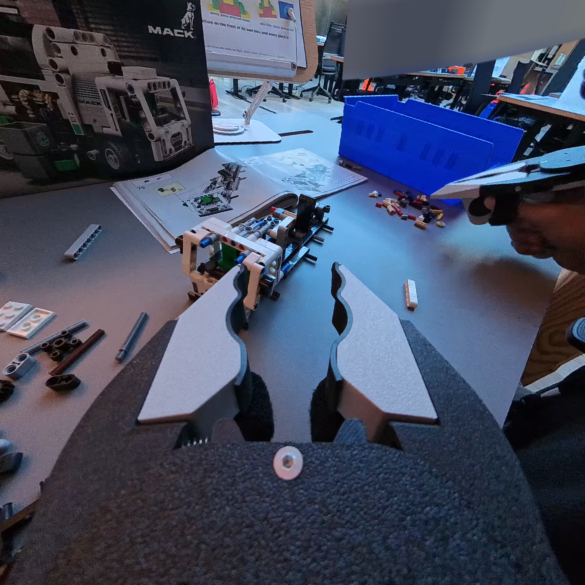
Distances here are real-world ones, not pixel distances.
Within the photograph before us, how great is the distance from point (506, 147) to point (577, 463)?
22.28 inches

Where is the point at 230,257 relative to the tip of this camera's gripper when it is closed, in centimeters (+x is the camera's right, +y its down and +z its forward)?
(-5.1, -1.4, 5.0)

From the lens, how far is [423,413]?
6.3 centimetres

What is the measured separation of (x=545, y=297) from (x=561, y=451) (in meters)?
0.181

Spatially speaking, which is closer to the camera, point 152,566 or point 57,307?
point 152,566

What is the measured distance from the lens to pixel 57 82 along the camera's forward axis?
0.262 m

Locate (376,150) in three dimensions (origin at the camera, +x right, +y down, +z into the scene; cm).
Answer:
(16.3, -27.8, 47.9)

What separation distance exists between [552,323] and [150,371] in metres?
1.005

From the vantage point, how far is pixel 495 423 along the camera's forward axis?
0.199 ft

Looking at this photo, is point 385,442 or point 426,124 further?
point 426,124

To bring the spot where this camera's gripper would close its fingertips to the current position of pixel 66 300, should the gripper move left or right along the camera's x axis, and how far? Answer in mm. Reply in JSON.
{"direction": "left", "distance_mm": 191}

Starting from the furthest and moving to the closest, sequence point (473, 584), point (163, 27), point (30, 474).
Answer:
1. point (163, 27)
2. point (30, 474)
3. point (473, 584)

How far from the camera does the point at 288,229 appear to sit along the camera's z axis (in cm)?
24.5

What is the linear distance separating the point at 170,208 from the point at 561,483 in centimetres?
44.1

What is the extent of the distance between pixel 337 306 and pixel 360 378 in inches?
1.60

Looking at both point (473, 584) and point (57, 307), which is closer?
point (473, 584)

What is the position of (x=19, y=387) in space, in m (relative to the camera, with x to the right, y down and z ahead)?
(-0.177, 0.062, 0.159)

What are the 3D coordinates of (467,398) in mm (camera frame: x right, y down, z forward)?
(47, 29, 66)

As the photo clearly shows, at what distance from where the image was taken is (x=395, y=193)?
1.451 feet

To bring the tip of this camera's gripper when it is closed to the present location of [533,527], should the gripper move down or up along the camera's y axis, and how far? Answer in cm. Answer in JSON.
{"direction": "down", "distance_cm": 5.7}

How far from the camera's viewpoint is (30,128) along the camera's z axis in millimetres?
271

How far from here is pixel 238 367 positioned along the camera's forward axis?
0.074m

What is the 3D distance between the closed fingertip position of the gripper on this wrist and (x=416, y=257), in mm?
228

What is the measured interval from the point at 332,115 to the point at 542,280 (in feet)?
14.743

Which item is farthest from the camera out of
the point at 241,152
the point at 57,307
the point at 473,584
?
the point at 241,152

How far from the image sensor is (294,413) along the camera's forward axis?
16.9 centimetres

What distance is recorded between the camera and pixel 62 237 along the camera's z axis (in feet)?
0.848
